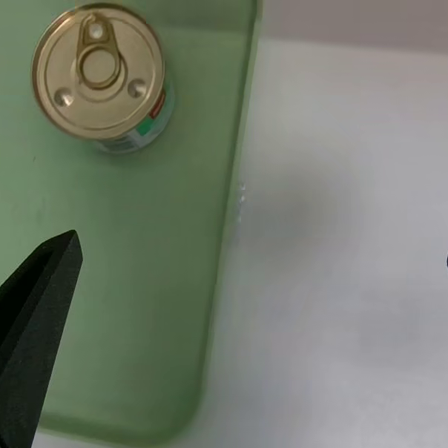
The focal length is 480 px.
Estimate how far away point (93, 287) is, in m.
0.266
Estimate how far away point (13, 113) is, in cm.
27.5
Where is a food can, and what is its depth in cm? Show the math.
Position in the image: (103, 91)
Edges: (36, 97), (164, 63)
Span in pixels = sqrt((164 - 36)^2 + (97 - 63)^2) = 132 px
Physical span: about 6.5 cm
Depth = focal length * physical span / span in pixels = 480 * 6.5 / 132 = 23.6 cm
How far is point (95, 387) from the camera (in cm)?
26.4
